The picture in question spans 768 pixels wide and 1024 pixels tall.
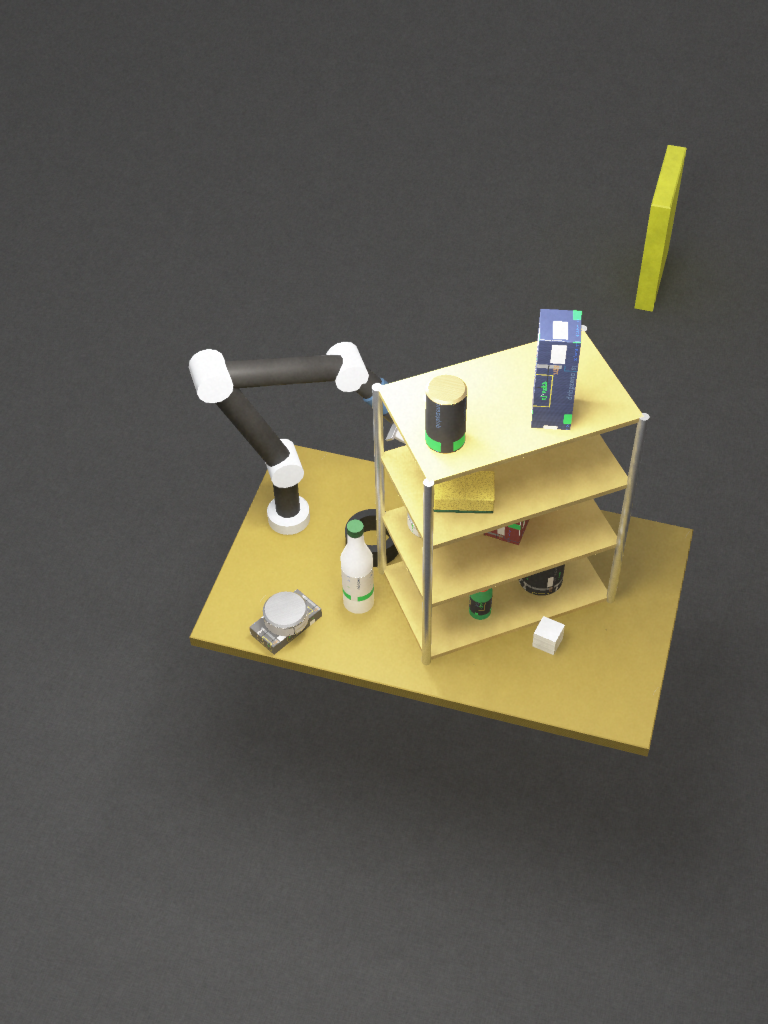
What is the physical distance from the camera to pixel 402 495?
2.441m

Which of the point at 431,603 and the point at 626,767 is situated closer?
the point at 431,603

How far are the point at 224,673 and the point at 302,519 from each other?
2.387 ft

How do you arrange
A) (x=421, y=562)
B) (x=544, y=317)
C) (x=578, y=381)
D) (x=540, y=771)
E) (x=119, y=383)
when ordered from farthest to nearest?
(x=119, y=383) > (x=540, y=771) > (x=421, y=562) > (x=578, y=381) > (x=544, y=317)

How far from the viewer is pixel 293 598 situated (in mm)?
2656

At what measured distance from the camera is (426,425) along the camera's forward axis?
7.386 ft

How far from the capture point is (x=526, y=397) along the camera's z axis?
2.355 meters

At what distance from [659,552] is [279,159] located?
2.455 metres

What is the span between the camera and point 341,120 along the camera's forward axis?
4.832 m

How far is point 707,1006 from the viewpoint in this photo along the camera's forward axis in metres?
2.864

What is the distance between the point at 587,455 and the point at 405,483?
329 mm

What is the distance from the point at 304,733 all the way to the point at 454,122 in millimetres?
2439

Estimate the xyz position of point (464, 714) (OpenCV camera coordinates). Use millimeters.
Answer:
(190, 478, 3313)

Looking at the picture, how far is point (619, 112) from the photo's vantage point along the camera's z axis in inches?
190.39

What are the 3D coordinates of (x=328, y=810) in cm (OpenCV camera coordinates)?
(-12.5, 67.1, 315.9)

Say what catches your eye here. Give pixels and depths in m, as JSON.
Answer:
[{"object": "block", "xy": [548, 635], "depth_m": 2.613}, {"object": "bottle", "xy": [481, 604], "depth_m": 2.640}]

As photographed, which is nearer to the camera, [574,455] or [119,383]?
[574,455]

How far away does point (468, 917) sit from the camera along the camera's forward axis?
2.993 meters
